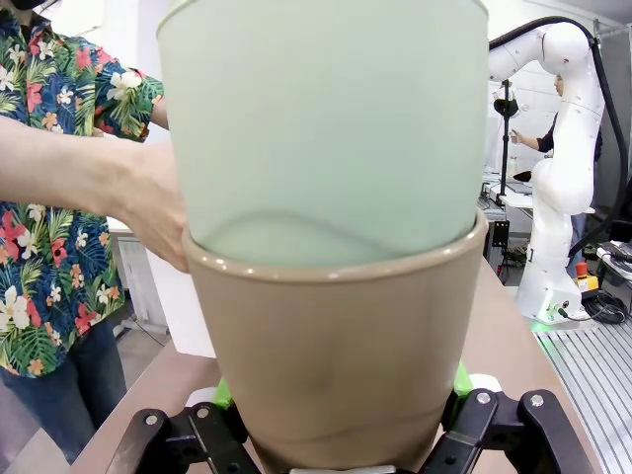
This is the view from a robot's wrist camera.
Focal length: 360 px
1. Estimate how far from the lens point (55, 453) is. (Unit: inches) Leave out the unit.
43.4
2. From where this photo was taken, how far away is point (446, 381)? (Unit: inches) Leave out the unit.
3.6
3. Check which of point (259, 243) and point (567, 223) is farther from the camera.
point (567, 223)
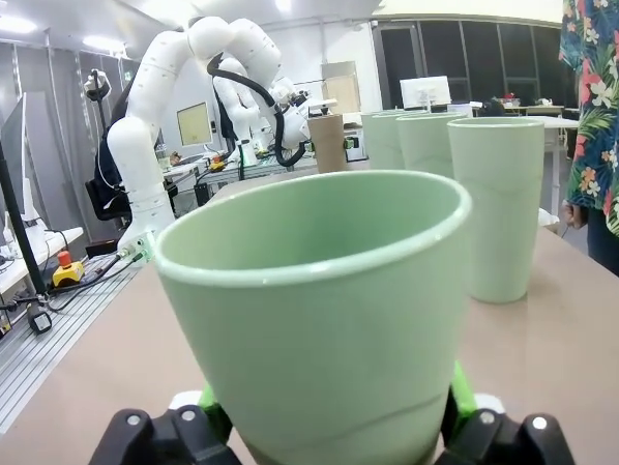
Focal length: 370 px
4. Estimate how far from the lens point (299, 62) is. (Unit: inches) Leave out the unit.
213.3
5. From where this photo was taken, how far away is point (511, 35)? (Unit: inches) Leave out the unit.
194.8
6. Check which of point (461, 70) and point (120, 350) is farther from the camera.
point (461, 70)
